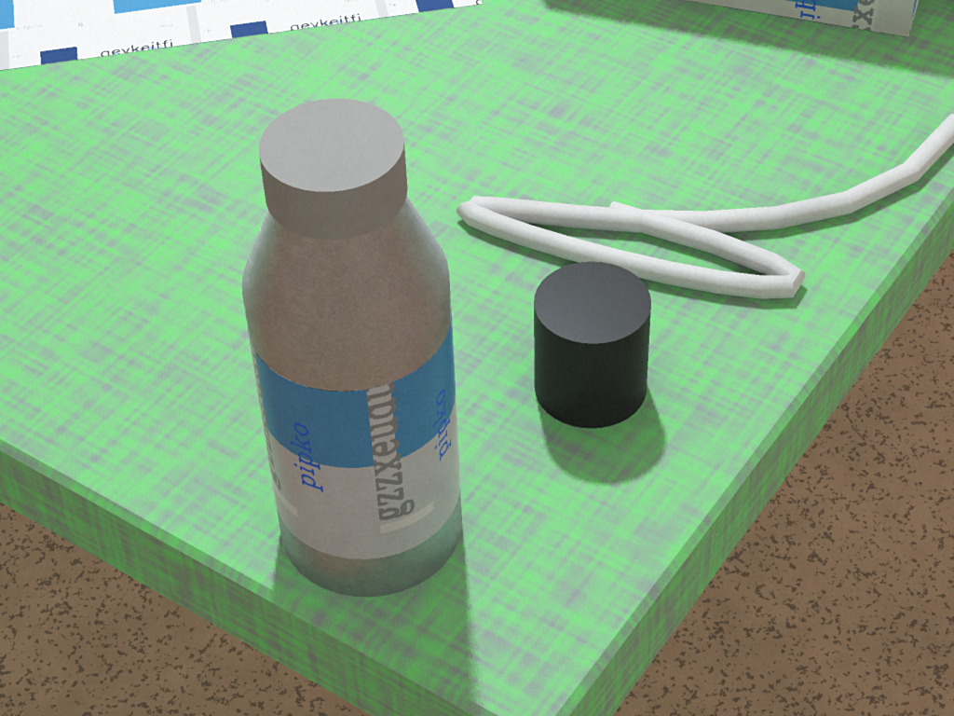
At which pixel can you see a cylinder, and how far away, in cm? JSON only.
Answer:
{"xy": [592, 344], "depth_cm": 47.9}

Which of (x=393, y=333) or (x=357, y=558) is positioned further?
(x=357, y=558)

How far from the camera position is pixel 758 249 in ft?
1.76

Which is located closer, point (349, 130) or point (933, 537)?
point (349, 130)

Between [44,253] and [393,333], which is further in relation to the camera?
[44,253]

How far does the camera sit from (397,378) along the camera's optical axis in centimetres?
41.4

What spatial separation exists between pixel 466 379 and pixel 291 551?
0.08 m

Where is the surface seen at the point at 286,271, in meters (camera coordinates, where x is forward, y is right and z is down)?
(0.400, -0.040, -0.018)

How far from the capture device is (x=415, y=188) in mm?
570

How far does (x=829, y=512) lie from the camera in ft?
4.35

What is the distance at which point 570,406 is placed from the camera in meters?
0.50

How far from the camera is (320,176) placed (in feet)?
1.26

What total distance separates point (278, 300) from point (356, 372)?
0.02 metres

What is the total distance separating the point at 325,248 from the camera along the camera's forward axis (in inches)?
15.52

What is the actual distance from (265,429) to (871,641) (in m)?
0.88

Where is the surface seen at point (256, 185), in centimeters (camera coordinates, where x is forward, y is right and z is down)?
(57.3, -6.6, -5.2)

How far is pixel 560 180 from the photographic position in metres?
0.57

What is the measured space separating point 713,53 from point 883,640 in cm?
72.2
